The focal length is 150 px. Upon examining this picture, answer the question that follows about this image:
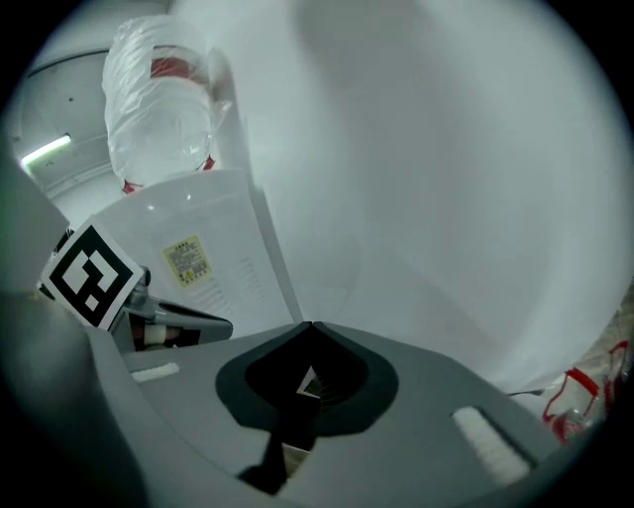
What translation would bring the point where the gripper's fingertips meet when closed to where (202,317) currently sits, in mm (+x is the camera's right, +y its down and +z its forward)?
(-116, 16, 24)

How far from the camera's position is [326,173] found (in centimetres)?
20.9

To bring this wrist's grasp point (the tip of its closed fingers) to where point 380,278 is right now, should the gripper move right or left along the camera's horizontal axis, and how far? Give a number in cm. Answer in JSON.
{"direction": "right", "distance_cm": 11.8}

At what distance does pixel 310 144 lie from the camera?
7.81 inches

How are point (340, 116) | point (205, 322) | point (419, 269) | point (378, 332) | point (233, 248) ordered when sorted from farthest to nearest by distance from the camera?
point (378, 332) > point (233, 248) > point (419, 269) > point (340, 116) > point (205, 322)

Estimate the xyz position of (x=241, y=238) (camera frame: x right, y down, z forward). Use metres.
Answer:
(-0.150, -0.027, 0.276)

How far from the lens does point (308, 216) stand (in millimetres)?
266

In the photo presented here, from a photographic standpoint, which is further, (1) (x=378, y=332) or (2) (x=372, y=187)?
(1) (x=378, y=332)

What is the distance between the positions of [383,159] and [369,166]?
0.065 feet

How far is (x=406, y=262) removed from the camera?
0.21 metres

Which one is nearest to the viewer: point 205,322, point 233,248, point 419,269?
point 205,322

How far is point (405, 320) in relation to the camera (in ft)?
0.84

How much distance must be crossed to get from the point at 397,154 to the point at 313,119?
130 millimetres

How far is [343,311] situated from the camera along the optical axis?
13.48 inches

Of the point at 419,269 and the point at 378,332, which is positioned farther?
the point at 378,332

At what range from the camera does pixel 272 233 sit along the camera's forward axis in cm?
34.0

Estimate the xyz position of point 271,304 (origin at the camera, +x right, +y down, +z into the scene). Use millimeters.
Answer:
(-116, 133, 366)

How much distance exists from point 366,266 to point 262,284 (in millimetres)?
234

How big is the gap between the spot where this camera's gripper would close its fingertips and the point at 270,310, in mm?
299

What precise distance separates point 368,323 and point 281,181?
35.4 cm

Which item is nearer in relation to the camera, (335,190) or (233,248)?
(335,190)

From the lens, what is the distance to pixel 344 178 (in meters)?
0.20

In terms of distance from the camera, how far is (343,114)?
6.11 inches

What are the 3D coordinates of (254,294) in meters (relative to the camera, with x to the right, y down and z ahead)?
(-0.143, 0.095, 0.318)

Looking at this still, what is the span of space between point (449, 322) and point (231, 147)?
565mm

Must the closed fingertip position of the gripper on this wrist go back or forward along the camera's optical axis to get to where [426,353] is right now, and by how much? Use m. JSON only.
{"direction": "back", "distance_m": 0.050}

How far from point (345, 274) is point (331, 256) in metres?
0.04
